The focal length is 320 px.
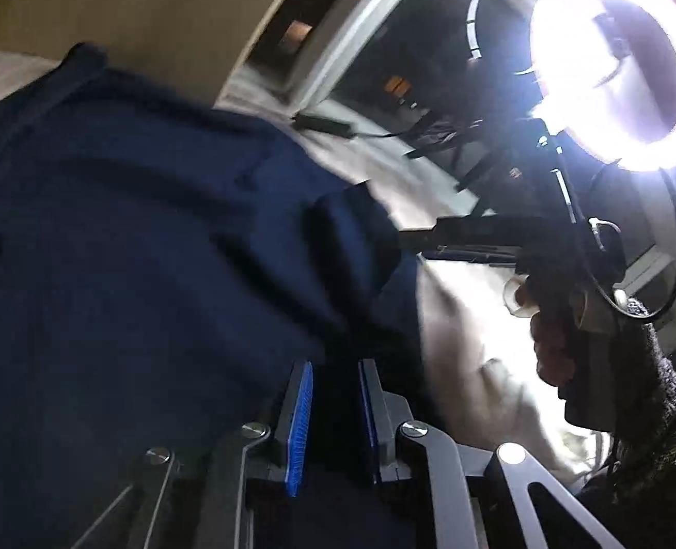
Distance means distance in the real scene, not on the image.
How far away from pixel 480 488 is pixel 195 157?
28.3 cm

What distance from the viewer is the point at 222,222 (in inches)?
8.68

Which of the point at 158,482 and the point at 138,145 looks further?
the point at 138,145

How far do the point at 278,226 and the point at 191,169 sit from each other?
87mm

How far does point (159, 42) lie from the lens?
27.4cm

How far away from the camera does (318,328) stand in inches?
8.60

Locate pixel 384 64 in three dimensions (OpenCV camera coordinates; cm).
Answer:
(7.5, -34.2, 43.7)

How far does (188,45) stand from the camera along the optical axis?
0.28 m

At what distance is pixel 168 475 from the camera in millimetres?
58

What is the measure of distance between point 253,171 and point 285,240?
78 mm

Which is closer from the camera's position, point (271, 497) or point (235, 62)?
point (271, 497)

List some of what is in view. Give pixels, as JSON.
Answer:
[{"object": "bright ring light", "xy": [621, 64]}]

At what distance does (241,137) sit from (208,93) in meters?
0.12

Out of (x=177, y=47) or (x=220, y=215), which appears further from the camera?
(x=177, y=47)

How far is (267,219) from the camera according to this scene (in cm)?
24.5

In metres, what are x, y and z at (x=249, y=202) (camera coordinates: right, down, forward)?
(-0.070, -0.057, 0.243)

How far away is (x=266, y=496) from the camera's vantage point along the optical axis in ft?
0.21

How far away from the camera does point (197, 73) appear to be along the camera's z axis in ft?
1.02
